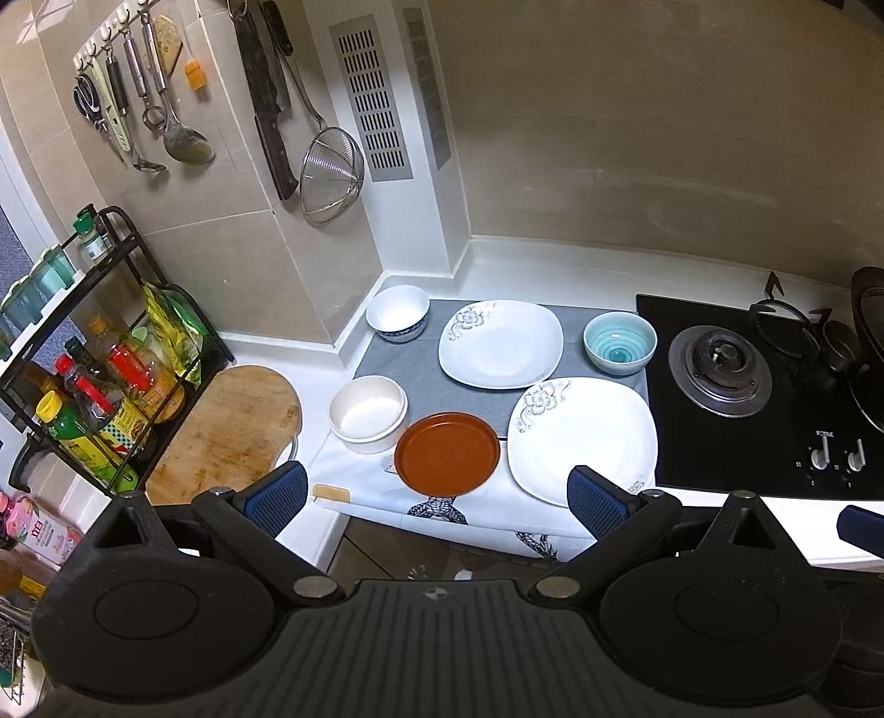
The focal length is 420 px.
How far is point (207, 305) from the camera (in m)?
0.751
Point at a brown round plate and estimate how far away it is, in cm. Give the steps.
Position in the image: (448, 454)
Edges: (394, 454), (499, 454)
Span in pixels = 499 - 394 = 105 px
Actual span ≈ 14.9 cm
Distance from the camera = focal length · actual span / span in pixels = 420 · 14.9 / 105 = 59.6 cm
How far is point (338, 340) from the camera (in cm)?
72.7
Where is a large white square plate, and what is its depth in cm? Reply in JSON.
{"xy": [583, 437], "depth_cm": 56.9}
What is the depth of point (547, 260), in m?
0.846
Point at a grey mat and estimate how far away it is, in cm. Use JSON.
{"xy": [420, 381], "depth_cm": 69.0}
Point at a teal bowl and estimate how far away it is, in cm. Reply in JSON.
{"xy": [620, 343], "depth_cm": 66.1}
